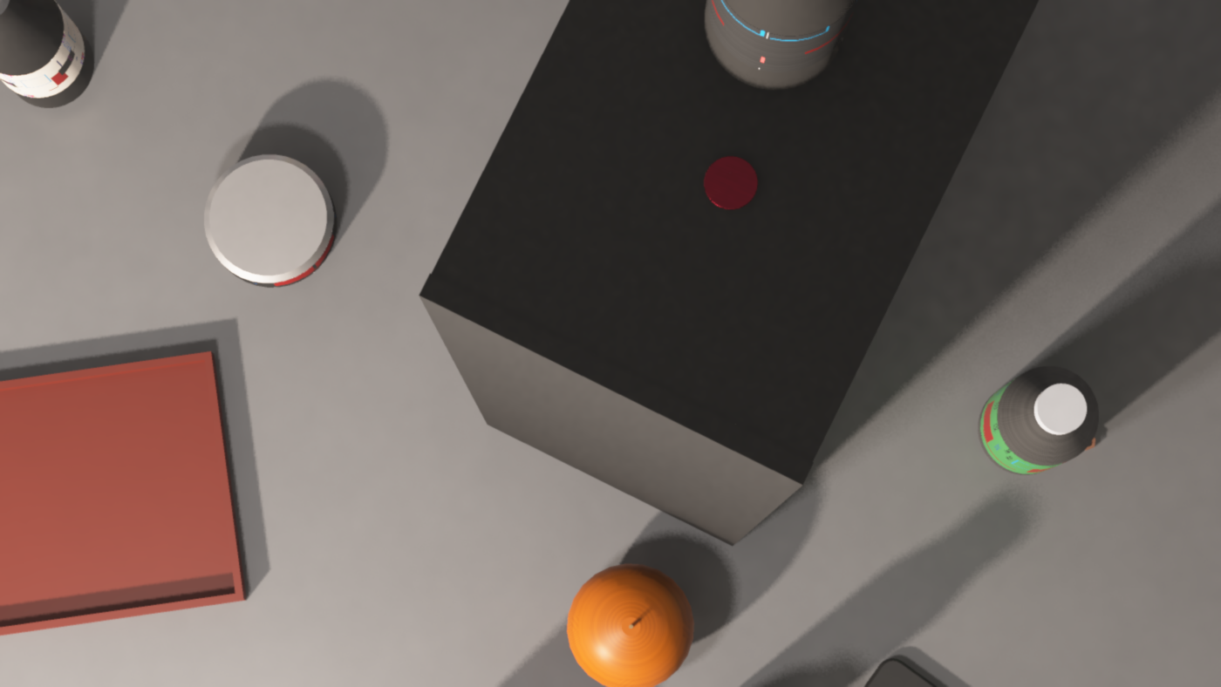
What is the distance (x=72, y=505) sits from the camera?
2.021 metres

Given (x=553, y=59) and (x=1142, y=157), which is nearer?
(x=553, y=59)

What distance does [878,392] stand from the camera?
2032 millimetres

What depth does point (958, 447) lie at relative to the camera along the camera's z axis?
6.655ft

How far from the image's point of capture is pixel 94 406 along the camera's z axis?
6.653 ft

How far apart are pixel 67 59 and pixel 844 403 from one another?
553 mm

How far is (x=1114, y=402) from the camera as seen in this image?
6.665ft

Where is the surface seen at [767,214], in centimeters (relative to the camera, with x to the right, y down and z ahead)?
(6.7, -5.5, 130.2)

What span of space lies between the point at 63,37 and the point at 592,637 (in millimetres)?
506

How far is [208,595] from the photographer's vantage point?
6.612ft

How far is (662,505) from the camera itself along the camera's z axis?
195.2 cm

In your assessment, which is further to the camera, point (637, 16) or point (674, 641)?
point (674, 641)

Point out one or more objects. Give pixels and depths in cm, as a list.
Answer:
- bottle (1039, 420): 186.6 cm

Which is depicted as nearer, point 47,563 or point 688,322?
point 688,322

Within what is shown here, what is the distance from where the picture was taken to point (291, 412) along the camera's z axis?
2030mm

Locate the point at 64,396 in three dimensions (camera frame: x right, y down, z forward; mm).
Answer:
(-361, 35, 2028)

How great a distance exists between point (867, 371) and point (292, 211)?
393 millimetres

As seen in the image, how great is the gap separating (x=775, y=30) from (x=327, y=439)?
2.945ft
